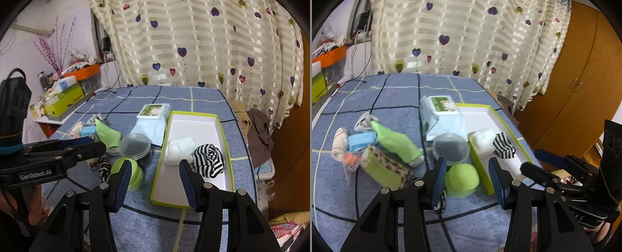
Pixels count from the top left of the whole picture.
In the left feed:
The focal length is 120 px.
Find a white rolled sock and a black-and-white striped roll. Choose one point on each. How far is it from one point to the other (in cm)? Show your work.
White rolled sock: at (179, 148), depth ~ 24.9 cm
Black-and-white striped roll: at (210, 160), depth ~ 22.5 cm
Gap across the image ~ 6.8 cm
Depth gap = 24.9 - 22.5 = 2.4 cm
Distance = sqrt(gap across the image**2 + depth gap**2) = sqrt(6.8**2 + 2.4**2) = 7.2 cm
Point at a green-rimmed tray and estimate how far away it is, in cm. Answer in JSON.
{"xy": [221, 132], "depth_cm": 29.4}
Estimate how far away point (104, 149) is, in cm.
14.3
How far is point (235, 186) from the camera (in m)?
0.20
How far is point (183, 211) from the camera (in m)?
0.18
